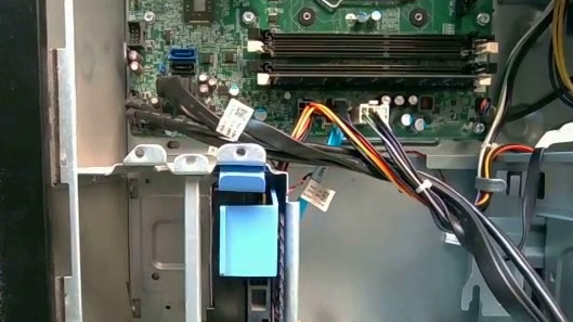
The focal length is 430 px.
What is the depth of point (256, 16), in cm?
28.6
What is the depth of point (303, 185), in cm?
25.9
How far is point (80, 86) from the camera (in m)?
0.21
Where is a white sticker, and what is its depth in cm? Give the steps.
Position in the image: (237, 114)
Endpoints: (225, 136), (243, 103)
Apparent size = √((243 − 225)² + (136 − 103)²) = 38 px
Physical size ≈ 2.1 cm
Distance from the camera = focal length × physical size ÷ apparent size = 430 × 2.1 ÷ 38 = 23.8 cm
